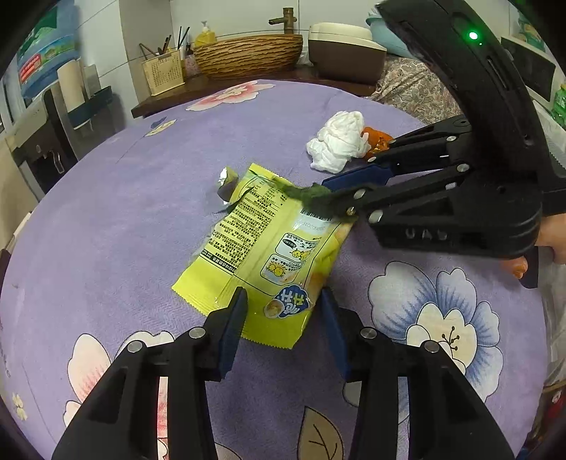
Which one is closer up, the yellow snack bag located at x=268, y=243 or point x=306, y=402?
Point x=306, y=402.
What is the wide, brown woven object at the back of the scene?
A wicker basket
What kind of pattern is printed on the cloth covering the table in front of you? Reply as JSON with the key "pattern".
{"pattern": "floral"}
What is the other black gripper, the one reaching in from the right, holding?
A yellow packet
